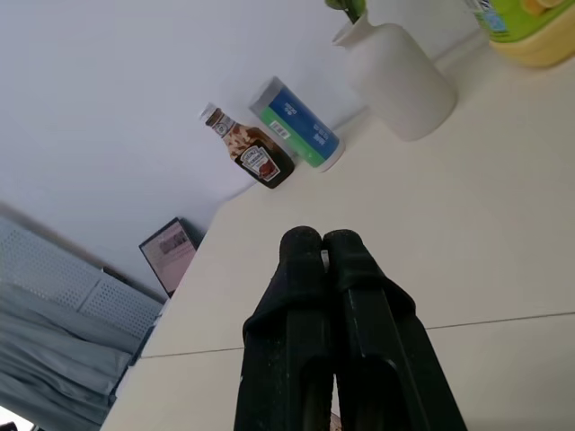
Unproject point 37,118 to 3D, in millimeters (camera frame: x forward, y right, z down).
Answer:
(835, -582, -234)

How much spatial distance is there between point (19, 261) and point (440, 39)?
1.474 meters

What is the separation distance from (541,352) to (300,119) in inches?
15.50

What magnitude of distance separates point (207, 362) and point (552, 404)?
366 millimetres

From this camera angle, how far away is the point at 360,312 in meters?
0.062

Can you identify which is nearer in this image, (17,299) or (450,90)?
(450,90)

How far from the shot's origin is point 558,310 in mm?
187

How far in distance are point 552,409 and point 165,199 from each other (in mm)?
897

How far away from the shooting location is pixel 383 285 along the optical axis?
2.71 inches

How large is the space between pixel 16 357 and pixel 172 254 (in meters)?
0.630

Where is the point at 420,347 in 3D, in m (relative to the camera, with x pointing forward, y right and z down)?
(0.061, 0.024, 0.023)

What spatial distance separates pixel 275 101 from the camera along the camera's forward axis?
19.06 inches

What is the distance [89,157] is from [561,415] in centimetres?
98.4

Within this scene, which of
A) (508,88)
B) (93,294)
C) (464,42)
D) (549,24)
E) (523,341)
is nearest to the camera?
(523,341)

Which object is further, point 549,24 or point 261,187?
point 261,187

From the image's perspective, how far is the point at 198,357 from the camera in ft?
1.539

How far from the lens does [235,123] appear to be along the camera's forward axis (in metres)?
0.613

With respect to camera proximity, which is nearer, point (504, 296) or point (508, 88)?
point (504, 296)

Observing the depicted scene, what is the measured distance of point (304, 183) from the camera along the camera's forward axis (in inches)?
22.47

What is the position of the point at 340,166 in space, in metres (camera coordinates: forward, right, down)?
(0.509, 0.082, -0.072)

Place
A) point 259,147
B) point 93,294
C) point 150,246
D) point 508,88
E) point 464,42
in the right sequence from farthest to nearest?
point 93,294
point 150,246
point 259,147
point 464,42
point 508,88

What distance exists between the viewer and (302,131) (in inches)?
19.87

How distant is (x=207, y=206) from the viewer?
90.5 cm
